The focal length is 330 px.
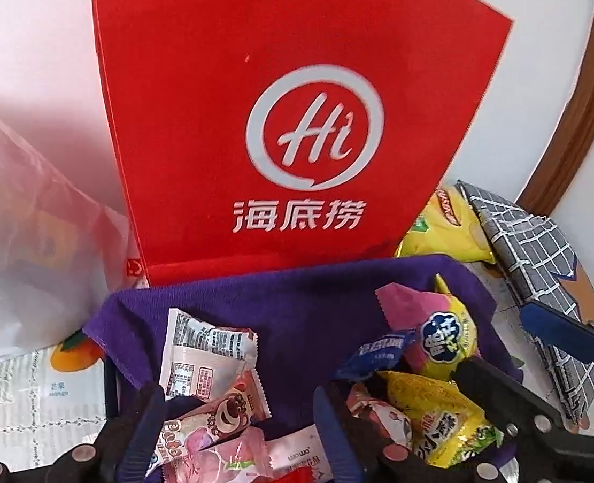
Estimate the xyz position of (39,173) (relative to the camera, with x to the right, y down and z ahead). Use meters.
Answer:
(-0.161, -0.054, 0.163)

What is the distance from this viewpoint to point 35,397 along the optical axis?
0.17 m

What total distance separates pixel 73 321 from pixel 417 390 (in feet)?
0.80

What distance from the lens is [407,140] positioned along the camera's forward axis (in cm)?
20.3

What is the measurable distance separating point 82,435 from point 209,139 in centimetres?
21.2

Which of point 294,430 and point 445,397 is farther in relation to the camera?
point 294,430

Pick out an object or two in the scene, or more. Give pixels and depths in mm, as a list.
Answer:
- upright bag (299, 94): 162 mm
- cloth (299, 303): 272 mm

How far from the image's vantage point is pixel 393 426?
15.6cm

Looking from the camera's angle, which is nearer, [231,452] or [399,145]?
[231,452]

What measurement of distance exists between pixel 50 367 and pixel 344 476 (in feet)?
0.78

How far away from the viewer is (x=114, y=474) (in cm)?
5.4

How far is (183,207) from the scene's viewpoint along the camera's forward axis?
19.2cm

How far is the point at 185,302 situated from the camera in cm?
22.8

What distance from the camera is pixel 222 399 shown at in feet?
0.58

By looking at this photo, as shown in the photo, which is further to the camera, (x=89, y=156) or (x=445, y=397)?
(x=89, y=156)

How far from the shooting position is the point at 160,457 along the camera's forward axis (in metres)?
0.14

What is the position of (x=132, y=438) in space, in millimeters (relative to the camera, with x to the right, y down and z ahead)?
(-43, 52, 68)

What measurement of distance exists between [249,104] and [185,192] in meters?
0.07
